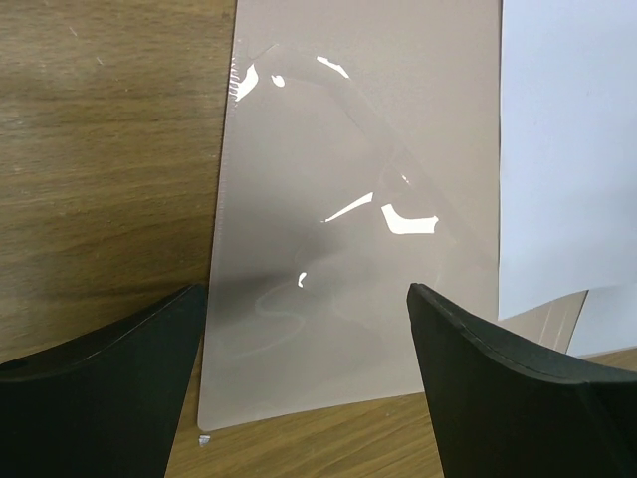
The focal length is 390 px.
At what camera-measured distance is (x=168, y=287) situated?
14.8 cm

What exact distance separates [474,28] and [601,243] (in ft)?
0.621

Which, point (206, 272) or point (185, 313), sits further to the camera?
point (206, 272)

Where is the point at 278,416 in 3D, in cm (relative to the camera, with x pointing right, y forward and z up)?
(-2.1, 18.8, -8.4)

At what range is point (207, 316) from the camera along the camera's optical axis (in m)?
0.157

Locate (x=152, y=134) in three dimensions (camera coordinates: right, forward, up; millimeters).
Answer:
(-57, 131, 37)

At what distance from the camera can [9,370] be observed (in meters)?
0.070

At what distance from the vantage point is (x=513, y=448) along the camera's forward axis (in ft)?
0.232

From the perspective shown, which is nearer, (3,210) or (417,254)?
(3,210)

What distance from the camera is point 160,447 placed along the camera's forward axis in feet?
0.362

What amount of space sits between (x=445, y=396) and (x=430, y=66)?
138 mm

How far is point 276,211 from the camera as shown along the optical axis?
0.159 meters

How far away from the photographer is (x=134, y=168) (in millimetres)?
132

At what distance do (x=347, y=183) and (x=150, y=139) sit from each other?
0.263 ft

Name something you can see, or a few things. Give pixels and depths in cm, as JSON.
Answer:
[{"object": "tiny white scrap", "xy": [204, 439], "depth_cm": 17.3}]

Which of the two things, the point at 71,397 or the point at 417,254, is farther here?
the point at 417,254

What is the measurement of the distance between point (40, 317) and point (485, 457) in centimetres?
14.1

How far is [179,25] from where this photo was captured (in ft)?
0.412
